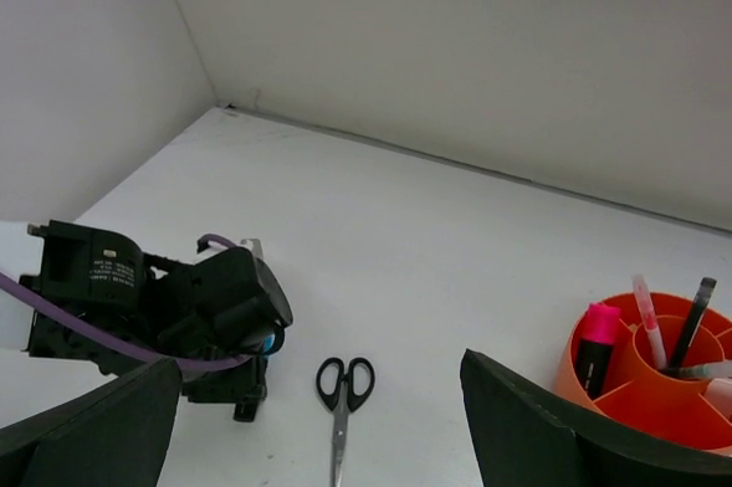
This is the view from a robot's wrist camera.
Measure the sideways offset of the pink-capped highlighter near (600,326) from the jaws. No need to be exact.
23 cm right.

The round orange organiser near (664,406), left of the hand or right of it?
Right.

How much approach distance remains between the fingertips and the round orange organiser? No need to be exact.
10 cm.

